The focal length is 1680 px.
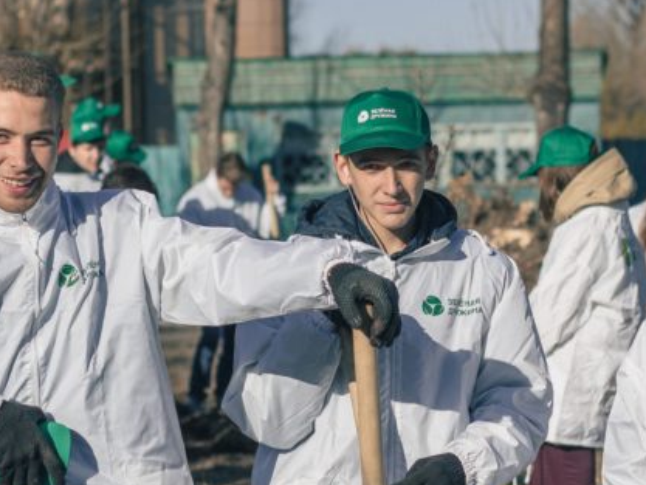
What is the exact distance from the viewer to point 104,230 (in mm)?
3555

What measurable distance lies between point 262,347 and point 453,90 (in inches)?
838

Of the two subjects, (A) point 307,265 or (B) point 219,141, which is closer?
(A) point 307,265

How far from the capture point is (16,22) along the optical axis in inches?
1029

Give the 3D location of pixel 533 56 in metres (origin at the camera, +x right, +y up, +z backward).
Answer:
(3.07, 2.71, -24.53)

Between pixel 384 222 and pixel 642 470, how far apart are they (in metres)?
0.77

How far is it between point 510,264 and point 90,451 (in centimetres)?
106

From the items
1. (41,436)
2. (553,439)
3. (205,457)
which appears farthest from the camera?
(205,457)

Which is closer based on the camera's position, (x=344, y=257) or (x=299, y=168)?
(x=344, y=257)

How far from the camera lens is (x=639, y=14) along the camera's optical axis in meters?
61.4

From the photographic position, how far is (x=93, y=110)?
9578 millimetres

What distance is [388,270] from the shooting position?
3614mm

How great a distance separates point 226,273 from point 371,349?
335 mm

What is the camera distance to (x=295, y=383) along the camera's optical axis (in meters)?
3.53

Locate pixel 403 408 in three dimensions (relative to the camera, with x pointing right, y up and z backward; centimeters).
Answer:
(17, -36, -360)

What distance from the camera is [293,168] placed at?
2497 centimetres

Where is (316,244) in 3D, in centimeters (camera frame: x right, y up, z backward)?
(-1, 0, -339)

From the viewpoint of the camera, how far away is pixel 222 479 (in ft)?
30.4

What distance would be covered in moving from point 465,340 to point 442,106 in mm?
21206

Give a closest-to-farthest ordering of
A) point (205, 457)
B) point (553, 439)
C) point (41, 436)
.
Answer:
point (41, 436)
point (553, 439)
point (205, 457)

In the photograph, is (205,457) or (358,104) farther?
(205,457)

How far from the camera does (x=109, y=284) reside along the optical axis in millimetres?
3507

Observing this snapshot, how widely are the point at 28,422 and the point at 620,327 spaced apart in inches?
126
